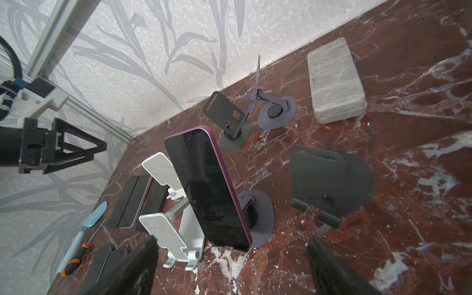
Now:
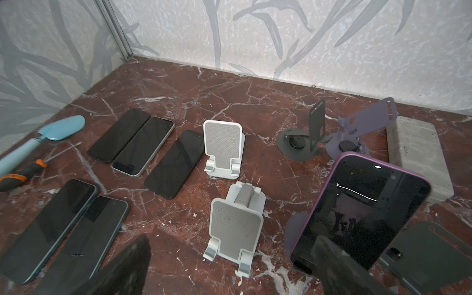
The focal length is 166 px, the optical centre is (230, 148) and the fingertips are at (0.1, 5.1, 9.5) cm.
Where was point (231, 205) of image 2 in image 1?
[146, 216]
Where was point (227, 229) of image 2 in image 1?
[161, 236]
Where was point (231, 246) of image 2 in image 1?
[175, 249]
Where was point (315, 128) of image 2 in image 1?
[227, 117]
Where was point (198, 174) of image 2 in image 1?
[168, 202]
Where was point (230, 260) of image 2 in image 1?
[184, 261]
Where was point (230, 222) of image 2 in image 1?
[158, 230]
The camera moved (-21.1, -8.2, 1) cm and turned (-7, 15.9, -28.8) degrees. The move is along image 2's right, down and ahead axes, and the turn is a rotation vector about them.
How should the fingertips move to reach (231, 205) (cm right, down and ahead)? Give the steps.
Same point in image 1: (146, 216)
Lens distortion: small
With the camera's turn undone = (146, 216) rotated by (7, -15.9, 28.8) degrees = (58, 136)
Parallax in x = 58 - 231 = -173 px
Pixels from centre = 58 - 230 = -172 px
Depth = (focal length * move right - pixels from centre * move ahead) / parallax = (166 * (-21.1) - (-172) * 1) / (-173) = (-3502.6 - (-172)) / (-173) = -3330.6 / (-173) = 19.3 cm
Right of the camera ≈ 0.1 cm
Down from the camera ≈ 6.1 cm
From the fingertips = (right, down, depth) - fingertips = (0.1, 6.1, 19.3) - (0.1, 5.1, 9.5) = (0.0, 1.0, 9.8) cm
If I closed now, would that point be between the fingertips? no
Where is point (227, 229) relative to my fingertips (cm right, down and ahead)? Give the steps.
Same point in image 1: (161, 236)
Lens distortion: small
With the camera's turn undone = (161, 236) rotated by (7, -15.9, 28.8) degrees = (67, 165)
Parallax in x = 67 - 227 = -160 px
Pixels from centre = 67 - 230 = -163 px
Depth = (focal length * move right - pixels from centre * move ahead) / parallax = (166 * (-21.1) - (-163) * 1) / (-160) = (-3502.6 - (-163)) / (-160) = -3339.6 / (-160) = 20.9 cm
Right of the camera ≈ -0.4 cm
Down from the camera ≈ 9.5 cm
From the fingertips = (right, down, depth) - fingertips = (-0.4, 9.5, 20.9) - (0.1, 5.1, 9.5) = (-0.5, 4.4, 11.4) cm
If I closed now, would that point be between the fingertips? no
